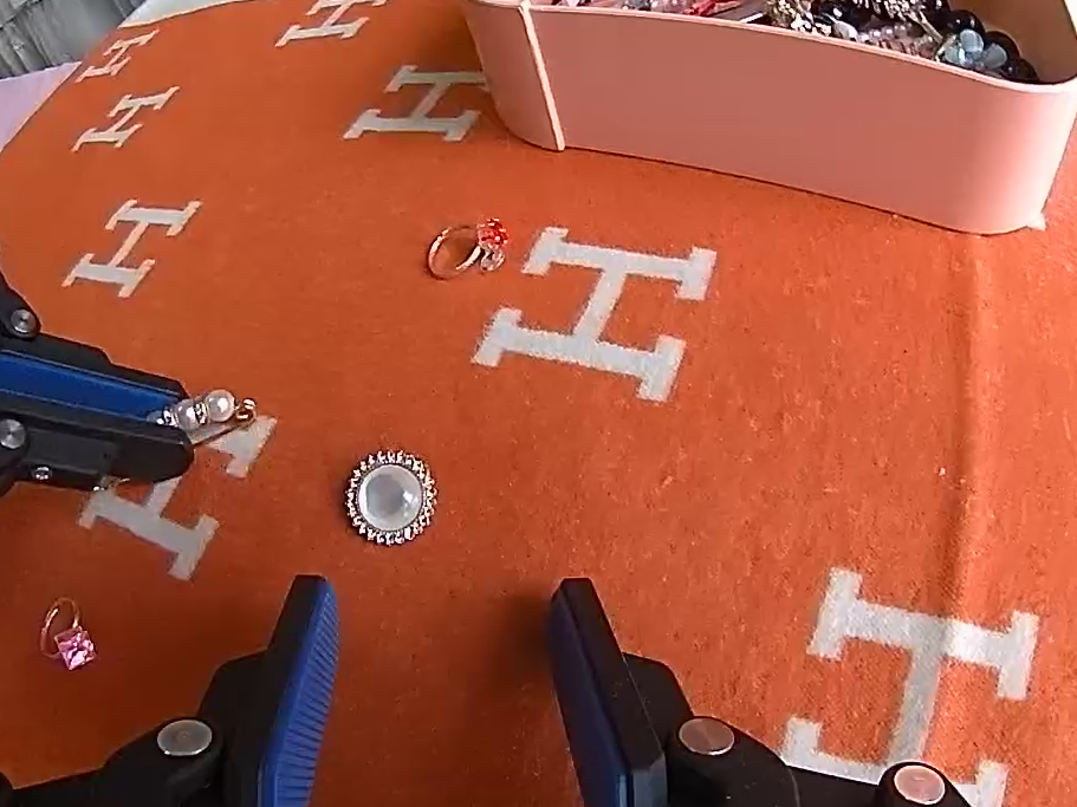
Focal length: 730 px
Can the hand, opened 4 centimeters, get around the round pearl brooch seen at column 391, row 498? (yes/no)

yes

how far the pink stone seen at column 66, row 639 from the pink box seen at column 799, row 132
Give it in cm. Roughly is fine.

21

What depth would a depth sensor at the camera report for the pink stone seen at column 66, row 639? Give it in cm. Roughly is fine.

15

